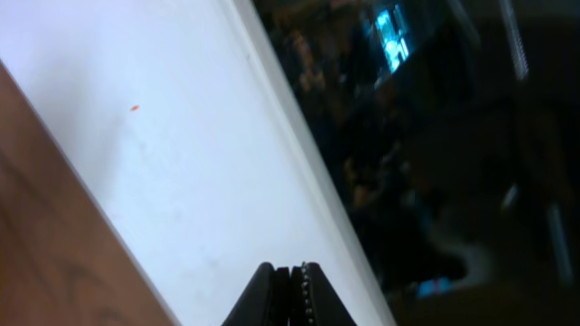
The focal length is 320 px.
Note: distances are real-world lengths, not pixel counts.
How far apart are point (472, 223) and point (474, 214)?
4.9 centimetres

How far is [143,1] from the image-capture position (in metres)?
0.420

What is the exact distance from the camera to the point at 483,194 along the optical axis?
1467mm

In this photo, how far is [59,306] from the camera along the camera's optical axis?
448mm

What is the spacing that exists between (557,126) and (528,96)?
18.1 centimetres

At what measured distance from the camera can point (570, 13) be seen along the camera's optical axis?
1135 mm

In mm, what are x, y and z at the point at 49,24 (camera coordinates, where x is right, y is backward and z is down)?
(-340, -453, -196)

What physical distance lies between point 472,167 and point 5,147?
61.21 inches

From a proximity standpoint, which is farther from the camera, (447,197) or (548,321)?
(548,321)

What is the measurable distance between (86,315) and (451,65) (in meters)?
1.362

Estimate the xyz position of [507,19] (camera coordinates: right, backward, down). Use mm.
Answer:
(798, -1177, -527)

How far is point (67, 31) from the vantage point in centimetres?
45.3

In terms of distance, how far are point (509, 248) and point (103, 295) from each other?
1714mm

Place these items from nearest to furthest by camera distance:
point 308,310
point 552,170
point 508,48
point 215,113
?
point 308,310 < point 215,113 < point 508,48 < point 552,170

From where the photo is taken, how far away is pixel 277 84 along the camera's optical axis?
45.1cm

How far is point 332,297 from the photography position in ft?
0.233

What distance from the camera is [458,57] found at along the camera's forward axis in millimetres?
1261

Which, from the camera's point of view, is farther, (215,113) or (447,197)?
(447,197)

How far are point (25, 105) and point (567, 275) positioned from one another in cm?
212.8

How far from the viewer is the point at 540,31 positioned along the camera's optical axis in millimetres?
1172

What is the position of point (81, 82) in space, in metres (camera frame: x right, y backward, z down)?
(-0.310, -0.476, -0.119)

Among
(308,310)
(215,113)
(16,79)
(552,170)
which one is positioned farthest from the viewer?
(552,170)
